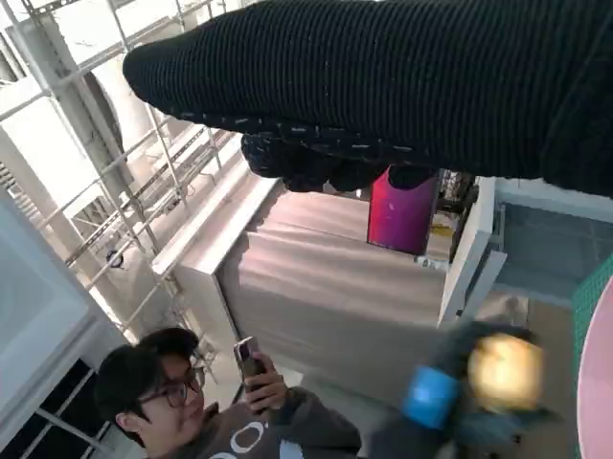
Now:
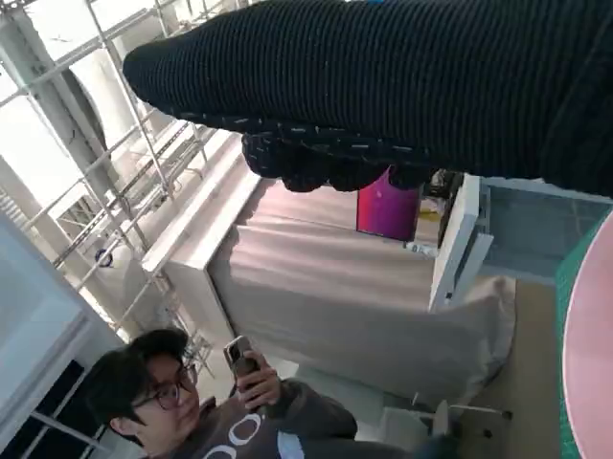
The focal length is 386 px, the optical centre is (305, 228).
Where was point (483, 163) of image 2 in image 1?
on the gripper
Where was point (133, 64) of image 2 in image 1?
on the gripper
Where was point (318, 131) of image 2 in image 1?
on the gripper
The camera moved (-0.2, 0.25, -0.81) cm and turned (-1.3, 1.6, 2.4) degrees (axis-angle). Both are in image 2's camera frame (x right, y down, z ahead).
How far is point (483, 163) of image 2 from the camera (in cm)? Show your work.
In image 1: it moves with the camera, so can't triangulate
Depth by eye ≈ 6.7 cm
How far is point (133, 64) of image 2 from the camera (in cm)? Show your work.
In image 1: it moves with the camera, so can't triangulate
Depth by eye ≈ 8.3 cm
